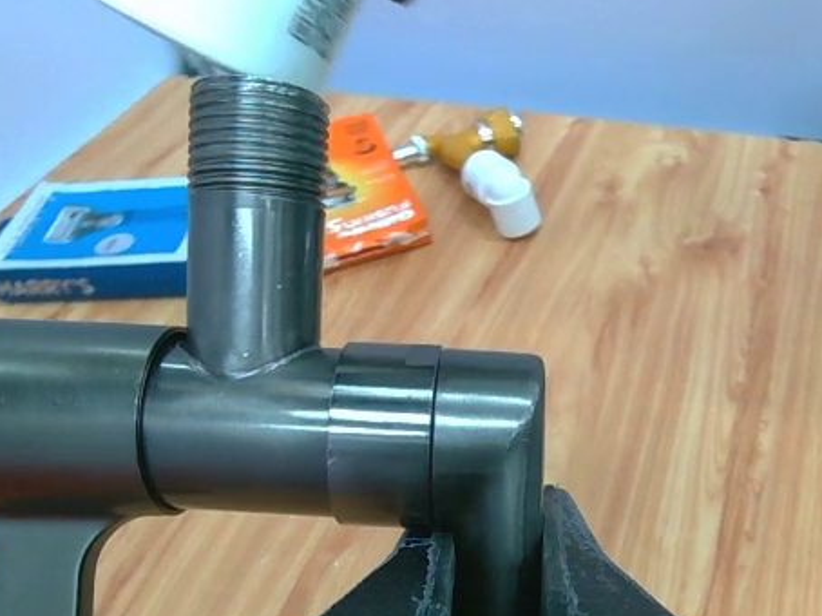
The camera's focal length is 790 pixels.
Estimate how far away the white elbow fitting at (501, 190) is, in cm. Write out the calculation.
Actual size ~ 7.2 cm
Edge pixels: (474, 155), (533, 230)
Size in pixels = sqrt((533 - 474)**2 + (230 - 155)**2) = 95 px
Distance from the camera = focal length * actual size / size in pixels = 790 * 7.2 / 95 = 59.9 cm
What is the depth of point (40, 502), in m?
0.109
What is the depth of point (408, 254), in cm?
58.8
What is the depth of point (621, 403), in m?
0.475
